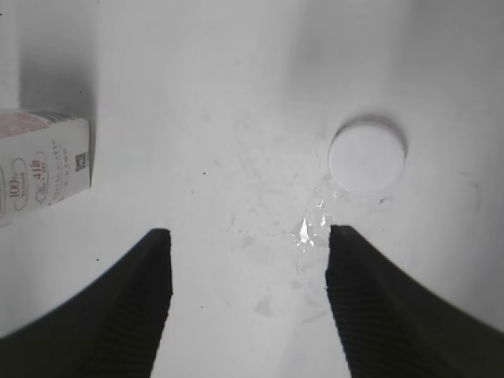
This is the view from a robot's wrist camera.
Q1. How wide is the cap at pixel 366,156 from the gripper's point of view?
A1. 1.6 in

Q2. What's the z-distance of the cap at pixel 366,156 from the camera?
A2. 8.2 in

